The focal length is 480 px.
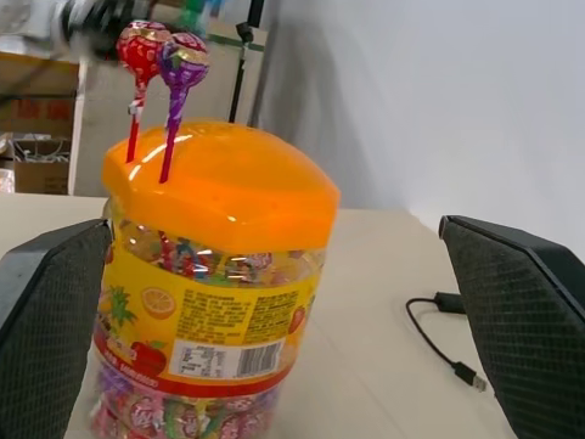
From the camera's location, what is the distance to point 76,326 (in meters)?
0.079

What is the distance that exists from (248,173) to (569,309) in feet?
0.644

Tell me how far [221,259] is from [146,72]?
10.2 cm

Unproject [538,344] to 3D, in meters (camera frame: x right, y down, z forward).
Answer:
(0.036, 0.018, 0.074)

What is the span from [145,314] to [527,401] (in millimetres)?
212

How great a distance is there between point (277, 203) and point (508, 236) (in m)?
0.169

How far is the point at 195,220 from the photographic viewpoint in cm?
23.7

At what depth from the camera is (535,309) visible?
0.074 m

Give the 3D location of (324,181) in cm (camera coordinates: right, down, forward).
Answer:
(1.8, -2.2, 28.1)

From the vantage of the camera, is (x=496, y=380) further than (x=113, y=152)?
No

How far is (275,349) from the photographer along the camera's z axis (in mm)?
283

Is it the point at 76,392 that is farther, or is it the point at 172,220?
the point at 172,220

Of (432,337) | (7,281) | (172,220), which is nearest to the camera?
(7,281)

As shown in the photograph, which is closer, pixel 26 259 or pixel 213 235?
pixel 26 259

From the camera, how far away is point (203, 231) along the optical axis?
23.8 cm

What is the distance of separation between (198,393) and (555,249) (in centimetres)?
23.5

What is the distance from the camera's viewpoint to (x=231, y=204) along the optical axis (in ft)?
0.787

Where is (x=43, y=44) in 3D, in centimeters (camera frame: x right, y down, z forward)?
(-21.3, -15.0, 38.8)

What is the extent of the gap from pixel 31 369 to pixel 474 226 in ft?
0.261

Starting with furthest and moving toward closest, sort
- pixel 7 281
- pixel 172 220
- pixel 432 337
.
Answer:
pixel 432 337
pixel 172 220
pixel 7 281

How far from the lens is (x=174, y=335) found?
0.833ft

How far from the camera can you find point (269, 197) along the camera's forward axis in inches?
9.72

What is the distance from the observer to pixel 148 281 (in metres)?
0.245
